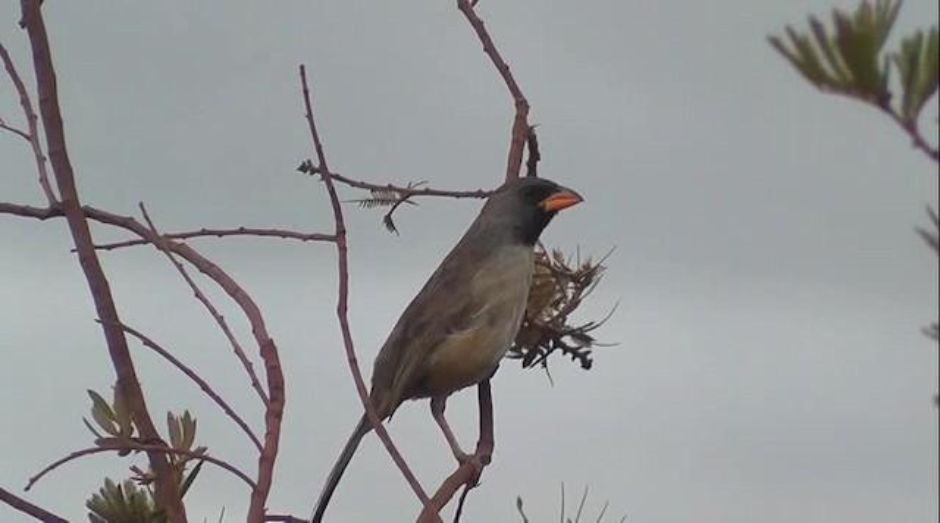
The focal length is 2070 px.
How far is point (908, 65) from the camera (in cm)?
56.9
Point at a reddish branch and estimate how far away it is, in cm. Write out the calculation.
Position in the image: (226, 234)
Opposite edges: (94, 246), (332, 237)
Size in the image = sqrt((332 - 94)^2 + (246 - 237)^2) = 238 px
Physical size ≈ 9.8 cm
Distance = focal length * physical size / size in the image = 2070 * 9.8 / 238 = 85.2 cm
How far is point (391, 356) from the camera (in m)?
1.21
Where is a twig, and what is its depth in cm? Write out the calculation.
Position in the image: (344, 294)
Opposite edges: (300, 69), (436, 519)
Size in the image = sqrt((436 - 300)^2 + (519 - 69)^2) = 470 px
Physical size ≈ 17.9 cm
Distance = focal length * physical size / size in the image = 2070 * 17.9 / 470 = 78.8 cm
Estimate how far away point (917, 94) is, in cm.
56.9
